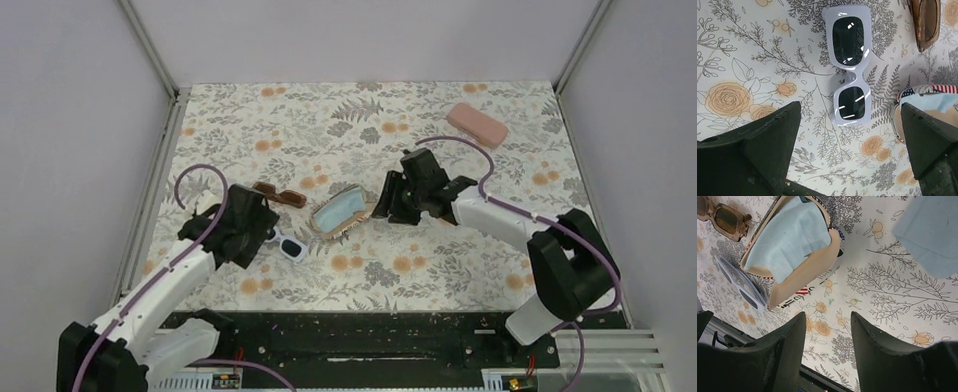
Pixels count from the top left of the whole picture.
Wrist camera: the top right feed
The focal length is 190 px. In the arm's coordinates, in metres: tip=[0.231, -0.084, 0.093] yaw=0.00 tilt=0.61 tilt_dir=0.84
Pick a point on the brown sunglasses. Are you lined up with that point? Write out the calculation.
Brown sunglasses: at (924, 8)
Spot straight below the gripper: (820, 71)
Error right in the picture ~ 0.114 m
Error up in the picture ~ 0.070 m
Picture right, in the arm's axes = (cos(yaw), sin(yaw)) = (cos(0.00), sin(0.00)) = (1.000, 0.000)
Picture up, in the arm's axes = (-sin(yaw), cos(yaw)) = (0.000, 1.000)
Move = error right * picture right + error up * picture up = 0.114 * (1.000, 0.000) + 0.070 * (0.000, 1.000) = (0.114, 0.070) m
Target = tip + move = (0.231, -0.084) + (0.114, 0.070) = (0.345, -0.014) m
Distance to move = sqrt(0.114**2 + 0.070**2) = 0.134 m
Lined up (within 0.02 m)? 0.134 >= 0.02, so no
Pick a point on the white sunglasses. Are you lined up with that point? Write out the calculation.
White sunglasses: at (847, 63)
Spot straight below the gripper: (820, 71)
Error right in the picture ~ 0.023 m
Error up in the picture ~ 0.015 m
Picture right, in the arm's axes = (cos(yaw), sin(yaw)) = (cos(0.00), sin(0.00)) = (1.000, 0.000)
Picture up, in the arm's axes = (-sin(yaw), cos(yaw)) = (0.000, 1.000)
Move = error right * picture right + error up * picture up = 0.023 * (1.000, 0.000) + 0.015 * (0.000, 1.000) = (0.023, 0.015) m
Target = tip + move = (0.231, -0.084) + (0.023, 0.015) = (0.254, -0.069) m
Distance to move = sqrt(0.023**2 + 0.015**2) = 0.027 m
Lined up (within 0.02 m)? 0.027 >= 0.02, so no
